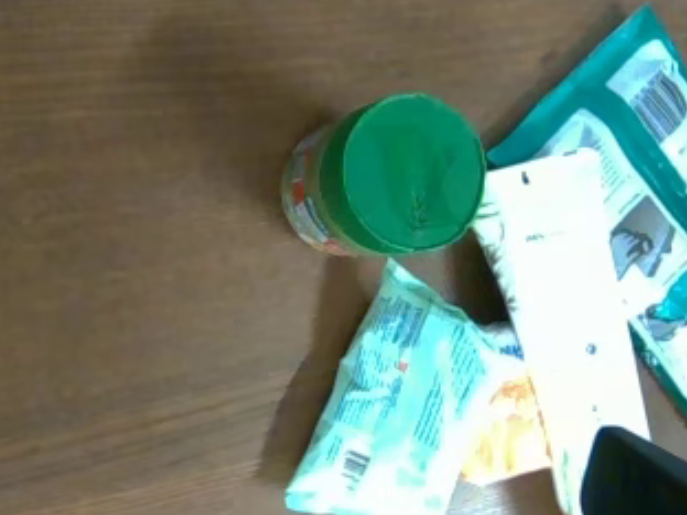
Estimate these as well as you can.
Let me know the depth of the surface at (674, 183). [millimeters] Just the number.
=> 443
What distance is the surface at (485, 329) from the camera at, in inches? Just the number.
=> 15.3
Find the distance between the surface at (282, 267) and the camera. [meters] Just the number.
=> 0.369
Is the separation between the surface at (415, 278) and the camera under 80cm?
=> yes
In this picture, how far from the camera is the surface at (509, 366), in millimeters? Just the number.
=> 384
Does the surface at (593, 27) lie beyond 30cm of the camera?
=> yes
